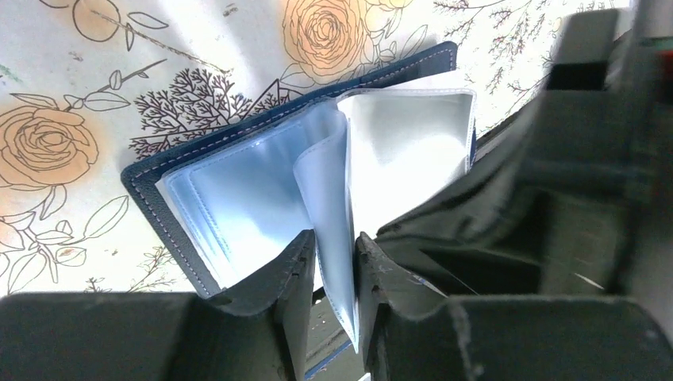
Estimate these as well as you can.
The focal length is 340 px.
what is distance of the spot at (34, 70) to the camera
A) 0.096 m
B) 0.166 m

A

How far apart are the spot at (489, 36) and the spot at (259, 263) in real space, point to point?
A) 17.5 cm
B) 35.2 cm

A

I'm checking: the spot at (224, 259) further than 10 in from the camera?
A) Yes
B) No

B

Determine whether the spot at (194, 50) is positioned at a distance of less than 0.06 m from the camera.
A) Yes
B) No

B

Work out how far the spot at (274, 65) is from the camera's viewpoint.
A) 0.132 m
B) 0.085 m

A

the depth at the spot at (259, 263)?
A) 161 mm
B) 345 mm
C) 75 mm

A

